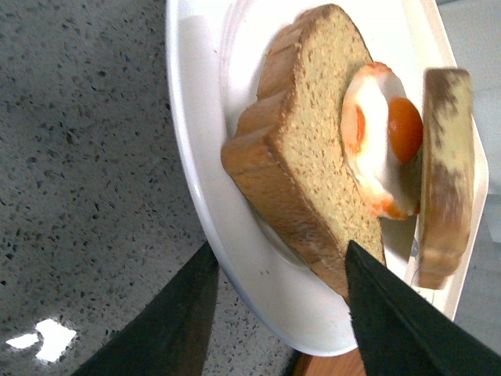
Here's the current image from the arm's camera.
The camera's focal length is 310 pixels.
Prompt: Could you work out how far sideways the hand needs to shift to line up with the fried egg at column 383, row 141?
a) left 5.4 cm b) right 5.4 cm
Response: b

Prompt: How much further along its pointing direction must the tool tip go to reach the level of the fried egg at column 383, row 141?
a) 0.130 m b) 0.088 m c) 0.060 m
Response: c

